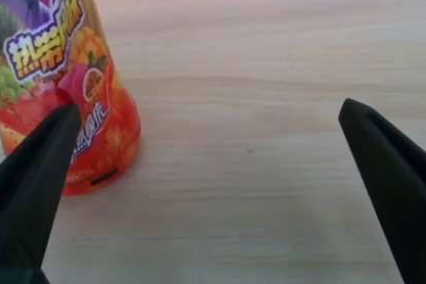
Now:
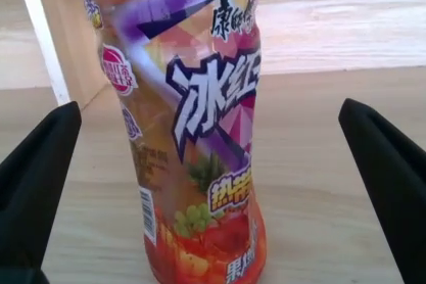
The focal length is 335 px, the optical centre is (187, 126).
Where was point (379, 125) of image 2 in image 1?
on the gripper
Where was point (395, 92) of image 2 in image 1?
out of view
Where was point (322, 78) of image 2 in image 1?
out of view
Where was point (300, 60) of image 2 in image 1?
out of view
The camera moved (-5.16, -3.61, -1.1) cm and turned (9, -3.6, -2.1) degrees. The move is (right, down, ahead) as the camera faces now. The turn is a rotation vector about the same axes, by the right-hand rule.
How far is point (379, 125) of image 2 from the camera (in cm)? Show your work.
Match in image 1: it moves with the camera, so can't triangulate
Depth ~ 10.3 cm
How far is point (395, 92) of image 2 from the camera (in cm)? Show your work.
Match in image 1: out of view, so can't triangulate
Depth ~ 31.4 cm
